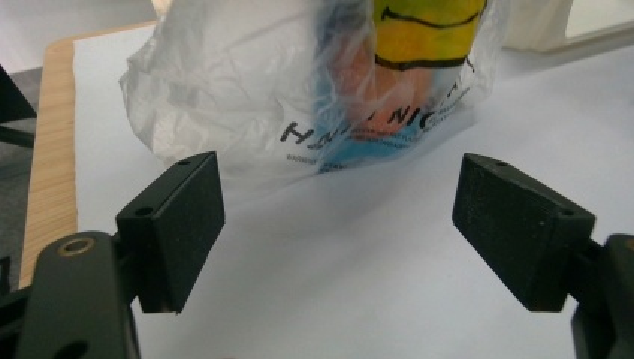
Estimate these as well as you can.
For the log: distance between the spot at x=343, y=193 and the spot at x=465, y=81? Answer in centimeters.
roughly 12.4 centimeters
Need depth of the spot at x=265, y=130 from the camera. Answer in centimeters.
18.2 centimeters or so.
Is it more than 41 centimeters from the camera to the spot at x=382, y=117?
No
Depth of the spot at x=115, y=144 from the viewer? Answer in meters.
0.272 meters.
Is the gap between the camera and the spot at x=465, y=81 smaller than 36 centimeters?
Yes
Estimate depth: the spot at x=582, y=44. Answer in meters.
Its depth is about 0.367 meters.
